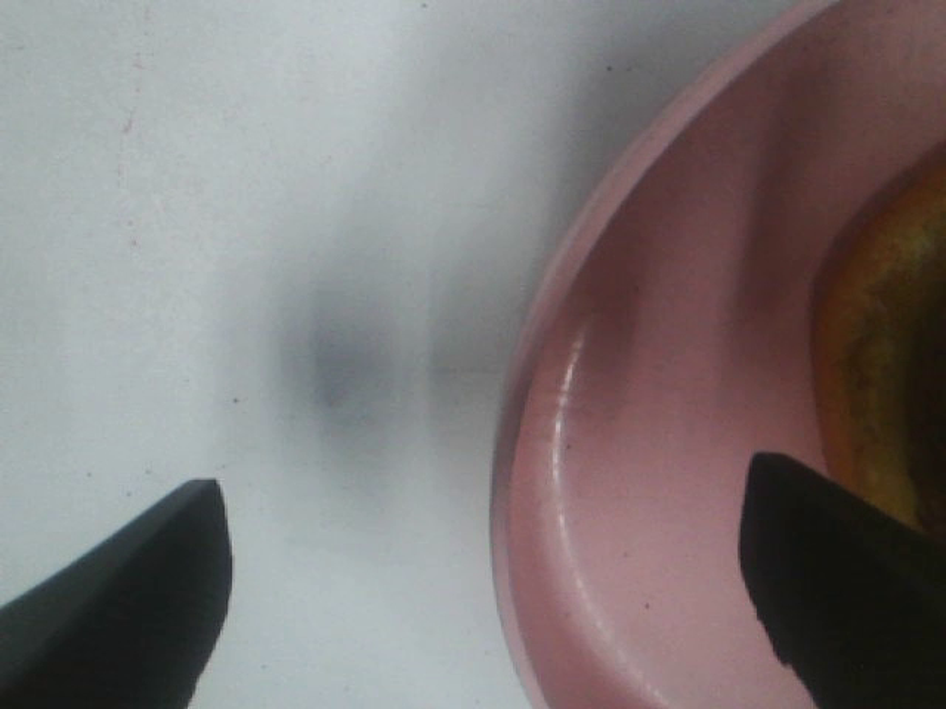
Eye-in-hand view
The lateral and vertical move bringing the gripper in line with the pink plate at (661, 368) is 40mm to the right and 8mm up.
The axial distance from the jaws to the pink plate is 41mm.
